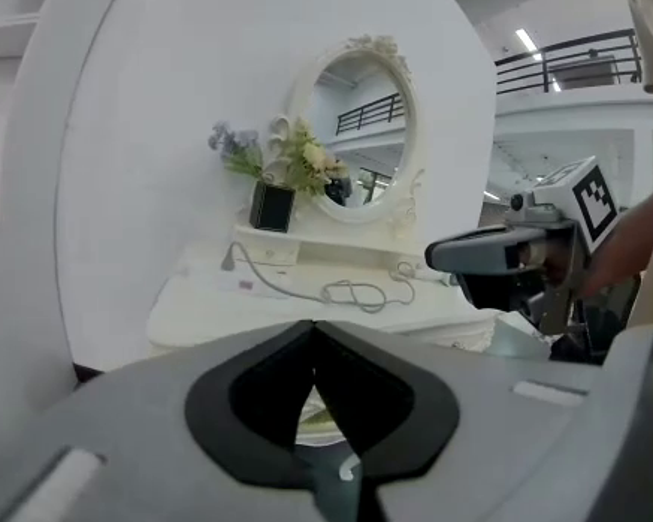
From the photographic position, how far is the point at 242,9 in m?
0.431

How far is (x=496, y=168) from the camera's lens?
4016mm

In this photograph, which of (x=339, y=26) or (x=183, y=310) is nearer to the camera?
(x=183, y=310)

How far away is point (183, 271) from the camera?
439 millimetres

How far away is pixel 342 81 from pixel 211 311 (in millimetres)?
834

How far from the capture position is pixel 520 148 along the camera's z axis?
10.396 feet

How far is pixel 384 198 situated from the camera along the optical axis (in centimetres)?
86.8

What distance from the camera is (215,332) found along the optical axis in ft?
1.060

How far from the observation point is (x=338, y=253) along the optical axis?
0.753m

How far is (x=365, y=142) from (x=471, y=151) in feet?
2.322

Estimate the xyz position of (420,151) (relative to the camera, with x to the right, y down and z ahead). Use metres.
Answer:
(0.407, -0.447, 0.839)

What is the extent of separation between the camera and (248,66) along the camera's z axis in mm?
527

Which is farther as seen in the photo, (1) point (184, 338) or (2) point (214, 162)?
(2) point (214, 162)

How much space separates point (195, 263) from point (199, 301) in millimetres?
137

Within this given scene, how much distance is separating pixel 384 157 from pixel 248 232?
0.623m

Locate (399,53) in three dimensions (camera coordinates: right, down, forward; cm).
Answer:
(32.4, -84.1, 66.6)

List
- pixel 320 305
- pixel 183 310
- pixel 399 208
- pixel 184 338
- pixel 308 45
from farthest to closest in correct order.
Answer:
pixel 399 208 > pixel 308 45 > pixel 320 305 > pixel 183 310 > pixel 184 338

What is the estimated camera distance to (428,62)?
2.411 feet

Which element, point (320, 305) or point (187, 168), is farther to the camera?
point (187, 168)

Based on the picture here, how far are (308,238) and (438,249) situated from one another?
48.9 cm

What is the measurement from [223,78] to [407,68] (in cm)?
71.1

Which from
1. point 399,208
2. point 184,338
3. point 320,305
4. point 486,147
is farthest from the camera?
point 486,147

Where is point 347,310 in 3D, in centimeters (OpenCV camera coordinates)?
(4.5, 10.7, 49.1)
